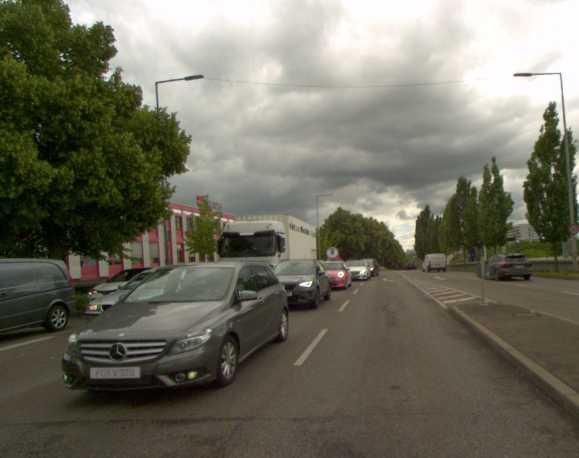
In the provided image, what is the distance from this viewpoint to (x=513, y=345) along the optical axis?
625 cm

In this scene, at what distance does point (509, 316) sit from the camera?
8.92 meters

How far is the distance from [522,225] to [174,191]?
53456 millimetres

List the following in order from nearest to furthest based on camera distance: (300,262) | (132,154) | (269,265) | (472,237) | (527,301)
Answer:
(527,301) → (132,154) → (269,265) → (300,262) → (472,237)

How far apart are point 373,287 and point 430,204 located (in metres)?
55.0

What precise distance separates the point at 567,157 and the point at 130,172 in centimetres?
2282

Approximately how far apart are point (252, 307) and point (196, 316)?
2.85 ft

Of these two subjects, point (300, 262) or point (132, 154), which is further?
point (300, 262)

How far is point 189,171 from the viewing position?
793 inches

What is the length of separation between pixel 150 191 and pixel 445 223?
46.5 m

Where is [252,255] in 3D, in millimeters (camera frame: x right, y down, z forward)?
(-1318, 1115, 18632)

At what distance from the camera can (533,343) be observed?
6.26 m

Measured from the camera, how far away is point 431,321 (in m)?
9.85

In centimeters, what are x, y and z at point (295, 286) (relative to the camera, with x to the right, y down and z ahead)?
(31, 167, 1254)

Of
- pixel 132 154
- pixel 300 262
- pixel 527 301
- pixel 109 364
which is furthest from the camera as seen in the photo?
pixel 300 262

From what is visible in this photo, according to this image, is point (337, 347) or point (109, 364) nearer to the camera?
point (109, 364)

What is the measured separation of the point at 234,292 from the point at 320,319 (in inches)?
216

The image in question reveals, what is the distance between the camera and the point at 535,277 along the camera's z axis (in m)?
19.1

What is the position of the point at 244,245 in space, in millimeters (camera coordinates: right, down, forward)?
(-1771, 768, 20296)

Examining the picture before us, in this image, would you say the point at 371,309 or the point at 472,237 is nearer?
the point at 371,309

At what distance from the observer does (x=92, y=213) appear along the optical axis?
1761cm

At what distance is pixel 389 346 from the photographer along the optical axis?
747 cm

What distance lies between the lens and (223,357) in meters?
5.47
